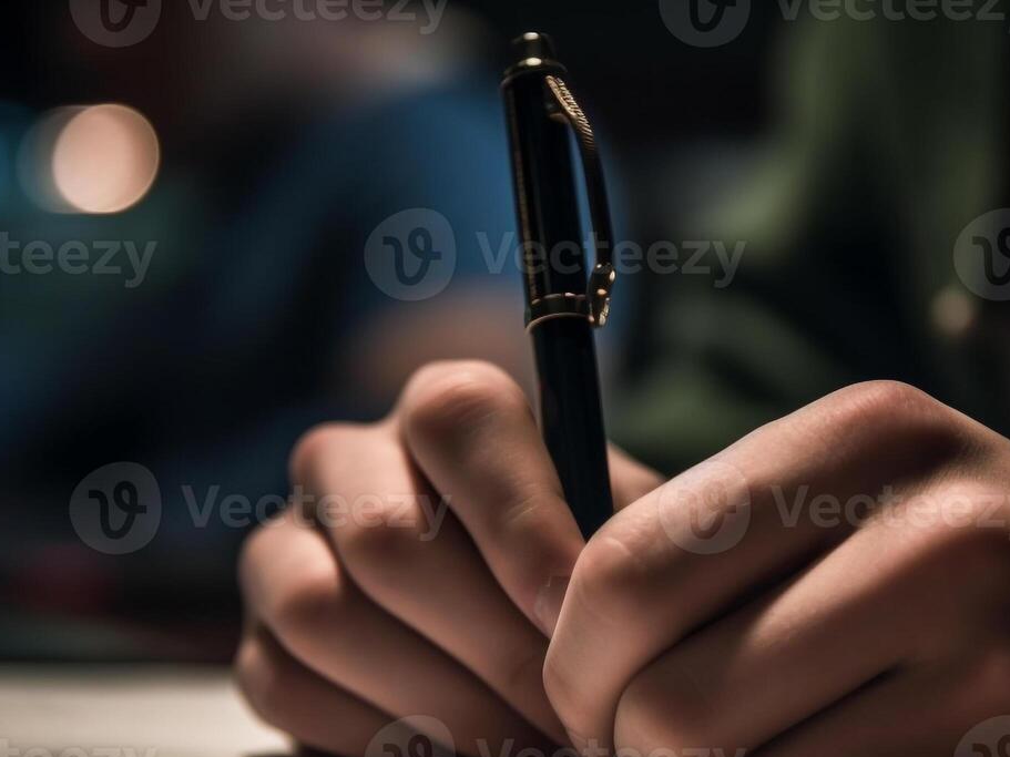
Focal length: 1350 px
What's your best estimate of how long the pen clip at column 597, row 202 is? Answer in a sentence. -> The maximum extent of the pen clip at column 597, row 202 is roughly 1.7 in.
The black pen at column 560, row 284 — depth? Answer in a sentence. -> In camera coordinates, the black pen at column 560, row 284 has a depth of 8.6 in.
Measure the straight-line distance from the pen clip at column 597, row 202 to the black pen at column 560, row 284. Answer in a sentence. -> The distance from the pen clip at column 597, row 202 to the black pen at column 560, row 284 is 0.9 in.
